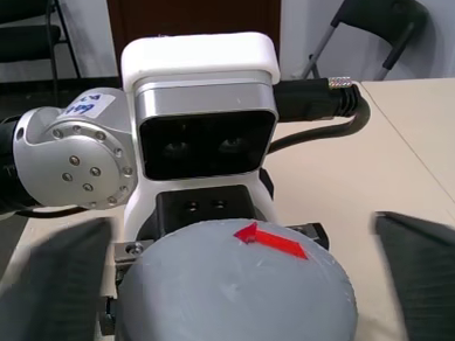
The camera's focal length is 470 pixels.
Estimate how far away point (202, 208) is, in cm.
16.2
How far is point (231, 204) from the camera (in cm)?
16.4
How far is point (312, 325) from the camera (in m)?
0.08
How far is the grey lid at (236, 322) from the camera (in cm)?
8.1
